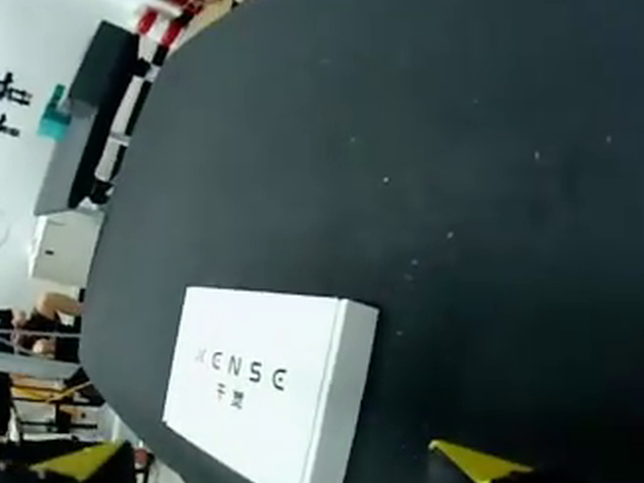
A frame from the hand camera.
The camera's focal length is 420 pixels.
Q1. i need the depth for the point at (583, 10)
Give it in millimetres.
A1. From the lens, the point at (583, 10) is about 233 mm away.

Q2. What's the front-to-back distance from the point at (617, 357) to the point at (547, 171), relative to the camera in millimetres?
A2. Depth-wise, the point at (547, 171) exceeds the point at (617, 357) by 58 mm.

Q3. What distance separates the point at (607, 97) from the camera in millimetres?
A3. From the viewpoint of this photo, the point at (607, 97) is 214 mm away.

